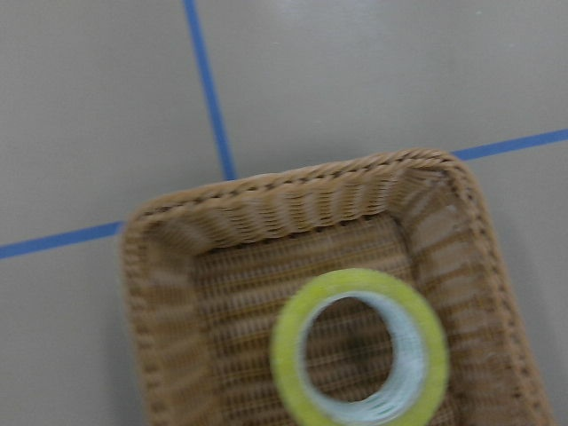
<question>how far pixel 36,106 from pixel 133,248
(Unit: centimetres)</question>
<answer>18.2 cm</answer>
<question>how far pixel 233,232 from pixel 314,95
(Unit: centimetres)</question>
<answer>15.0 cm</answer>
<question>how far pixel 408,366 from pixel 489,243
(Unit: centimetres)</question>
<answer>10.8 cm</answer>
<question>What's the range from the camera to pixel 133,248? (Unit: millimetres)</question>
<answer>275 mm</answer>
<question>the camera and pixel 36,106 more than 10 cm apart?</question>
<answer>yep</answer>
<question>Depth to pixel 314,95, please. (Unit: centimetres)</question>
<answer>37.4 cm</answer>
